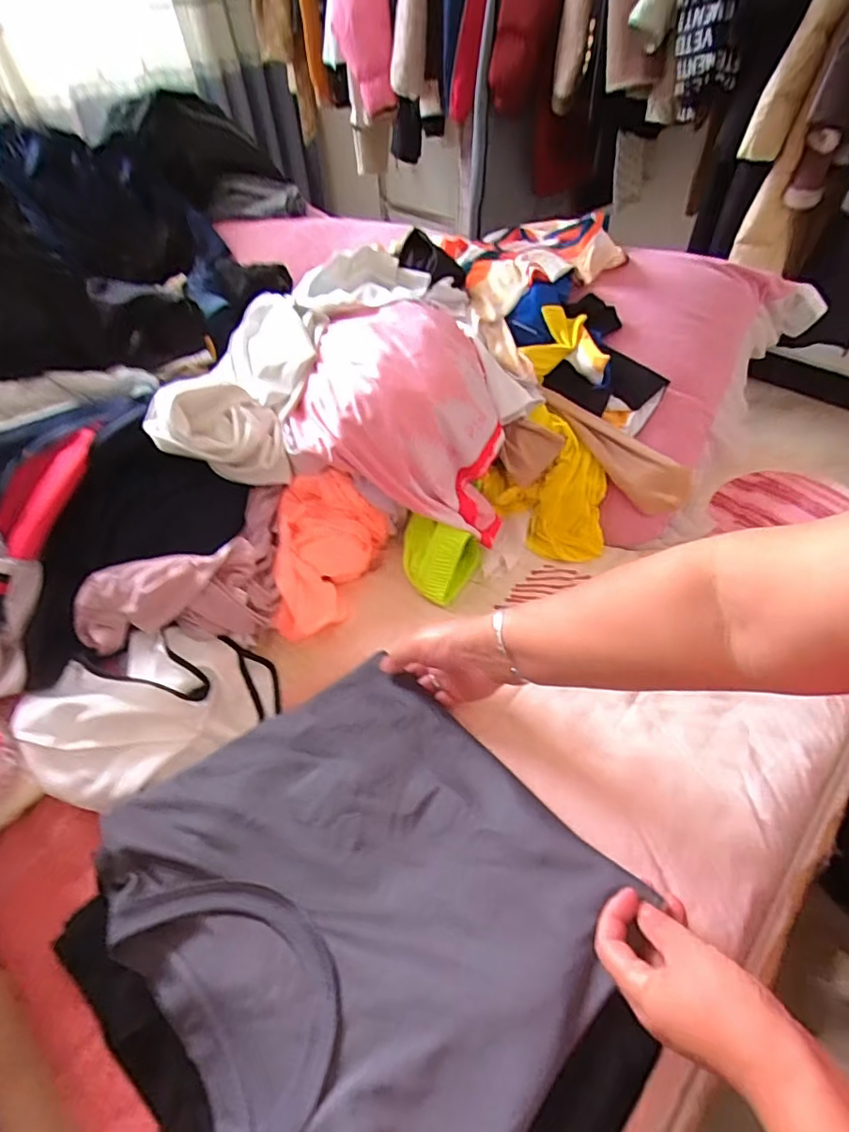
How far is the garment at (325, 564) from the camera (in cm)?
60.9
